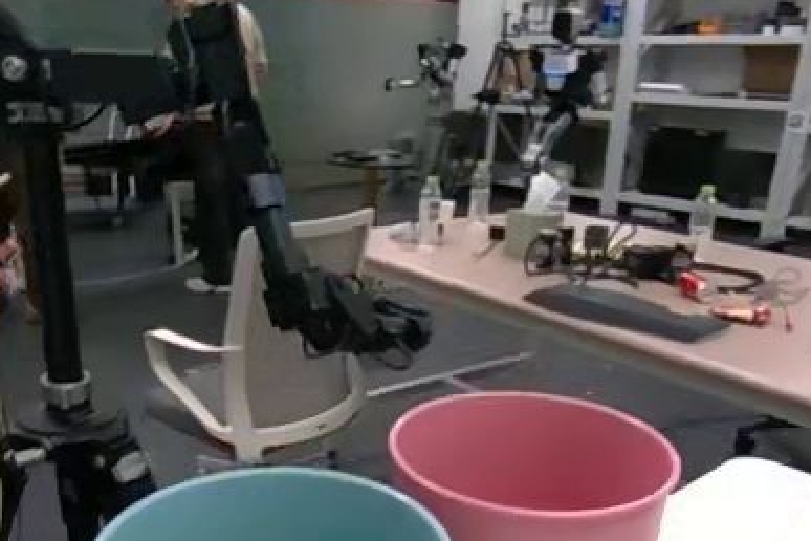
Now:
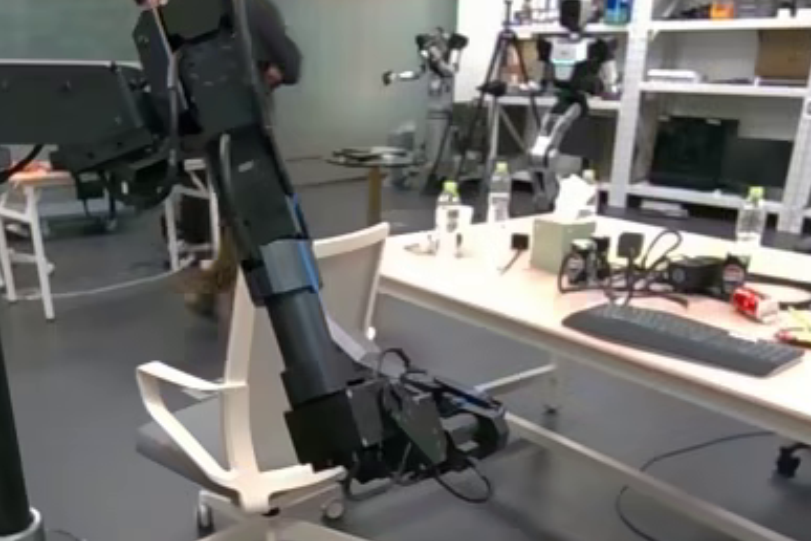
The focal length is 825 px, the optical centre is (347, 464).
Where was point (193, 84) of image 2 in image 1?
[205, 68]
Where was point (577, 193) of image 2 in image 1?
[546, 189]
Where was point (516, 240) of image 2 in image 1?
[494, 231]
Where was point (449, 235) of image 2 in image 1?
[431, 225]
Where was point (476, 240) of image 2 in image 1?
[457, 230]
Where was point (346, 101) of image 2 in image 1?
[348, 106]
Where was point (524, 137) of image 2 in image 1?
[520, 145]
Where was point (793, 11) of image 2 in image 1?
[777, 28]
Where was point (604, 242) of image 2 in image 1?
[569, 232]
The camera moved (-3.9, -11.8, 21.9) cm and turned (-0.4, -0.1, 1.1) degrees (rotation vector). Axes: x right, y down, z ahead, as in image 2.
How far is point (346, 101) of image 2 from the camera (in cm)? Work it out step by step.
Same point in image 1: (348, 106)
Lens distortion: small
With the camera's turn undone = (348, 106) rotated by (0.4, 0.1, -1.1) degrees = (342, 99)
Shift in x = 342 - 346 = -4 px, too small to triangulate
Depth by eye ~ 735.9 cm
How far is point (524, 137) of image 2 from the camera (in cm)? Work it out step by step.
Same point in image 1: (520, 145)
Lens distortion: small
With the camera's turn undone = (520, 145) rotated by (0.4, 0.1, -1.1) degrees = (516, 135)
Shift in x = 516 - 524 = -8 px, too small to triangulate
Depth by eye ~ 712.7 cm
